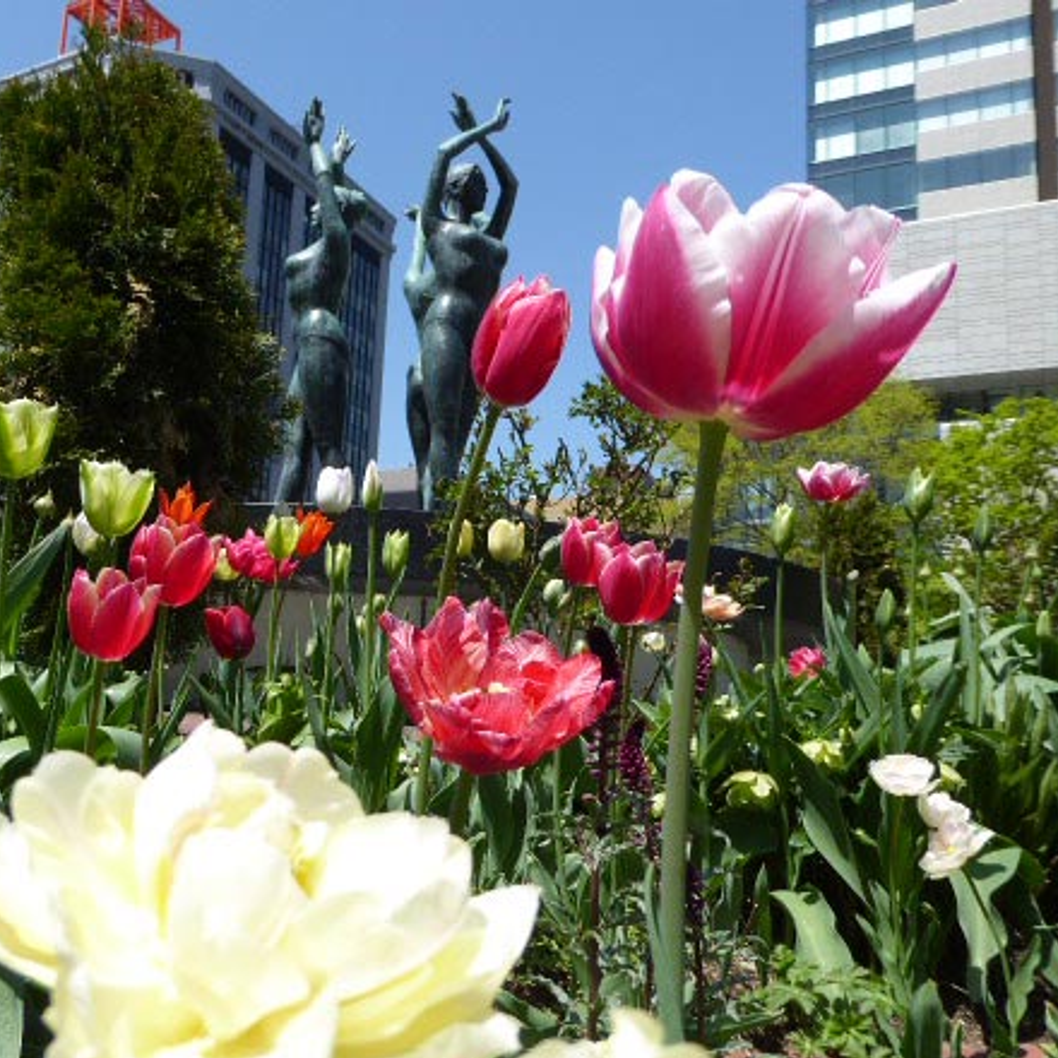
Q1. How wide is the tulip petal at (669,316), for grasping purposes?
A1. 4 cm.

